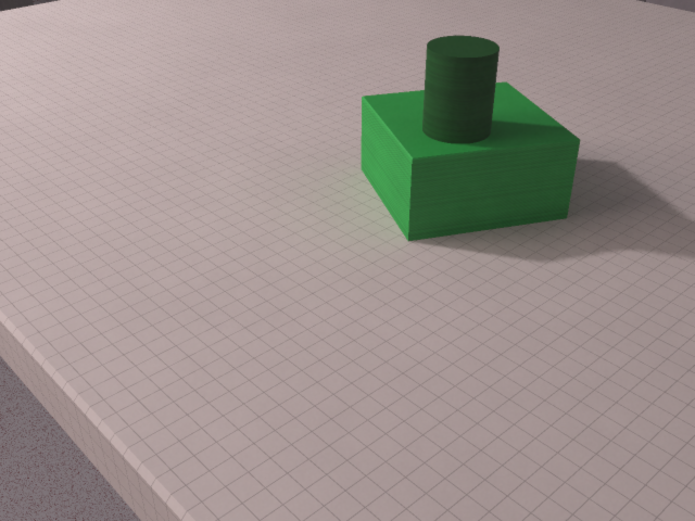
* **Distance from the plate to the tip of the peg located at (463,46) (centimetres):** 3.7
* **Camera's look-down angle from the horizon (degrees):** 33
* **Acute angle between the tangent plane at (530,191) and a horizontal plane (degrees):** 90
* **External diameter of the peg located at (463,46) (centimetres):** 3.0
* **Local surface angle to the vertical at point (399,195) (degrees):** 0
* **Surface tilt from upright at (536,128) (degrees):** 90
